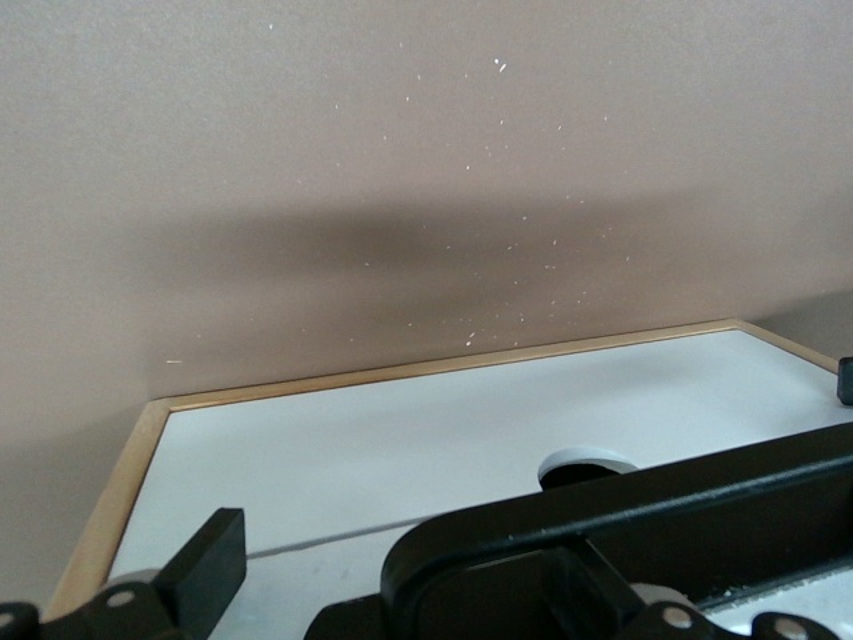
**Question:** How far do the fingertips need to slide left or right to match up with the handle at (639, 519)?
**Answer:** right by 5.6 centimetres

